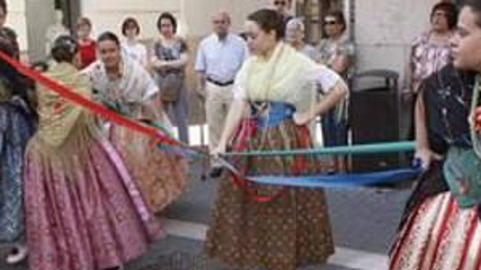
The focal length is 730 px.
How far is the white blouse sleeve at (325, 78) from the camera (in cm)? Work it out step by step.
Edge pixels: (314, 67), (333, 88)
Real size ≈ 15.3 cm
Size in the image = √((333 - 314)² + (88 - 67)²) = 28 px
Depth = focal length × real size / size in the image = 730 × 15.3 / 28 = 398.9 cm
